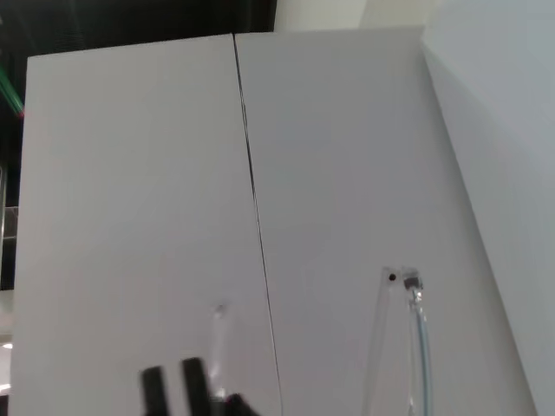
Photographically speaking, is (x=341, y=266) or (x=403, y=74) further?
(x=403, y=74)

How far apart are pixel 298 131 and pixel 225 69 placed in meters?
0.190

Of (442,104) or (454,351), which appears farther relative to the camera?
(442,104)

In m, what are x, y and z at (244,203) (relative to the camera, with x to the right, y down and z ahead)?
(-0.067, -0.011, 0.907)

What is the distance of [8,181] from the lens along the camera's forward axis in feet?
14.637

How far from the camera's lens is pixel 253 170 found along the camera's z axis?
93.4 cm

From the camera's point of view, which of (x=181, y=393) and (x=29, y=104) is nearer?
(x=181, y=393)

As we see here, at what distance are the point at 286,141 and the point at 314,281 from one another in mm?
267

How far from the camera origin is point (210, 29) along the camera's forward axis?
366.7 cm

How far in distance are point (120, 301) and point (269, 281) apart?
0.234 m

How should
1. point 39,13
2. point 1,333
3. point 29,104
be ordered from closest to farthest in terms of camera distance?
point 29,104, point 39,13, point 1,333

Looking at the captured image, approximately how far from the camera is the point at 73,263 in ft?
2.783

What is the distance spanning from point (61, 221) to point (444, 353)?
65.3cm

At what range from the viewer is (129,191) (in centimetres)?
90.3

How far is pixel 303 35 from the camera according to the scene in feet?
3.452

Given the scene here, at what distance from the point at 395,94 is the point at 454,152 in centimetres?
16.3

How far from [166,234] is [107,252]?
98 millimetres

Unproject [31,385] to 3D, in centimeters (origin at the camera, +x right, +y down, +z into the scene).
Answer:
(-36.7, 25.7, 77.3)

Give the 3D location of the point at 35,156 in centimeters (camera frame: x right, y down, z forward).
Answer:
(-43.0, -9.2, 92.1)

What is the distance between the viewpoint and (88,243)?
863 mm

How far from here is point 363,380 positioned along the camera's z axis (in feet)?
2.612

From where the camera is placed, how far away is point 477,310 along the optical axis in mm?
854

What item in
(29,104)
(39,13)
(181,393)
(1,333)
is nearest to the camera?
(181,393)
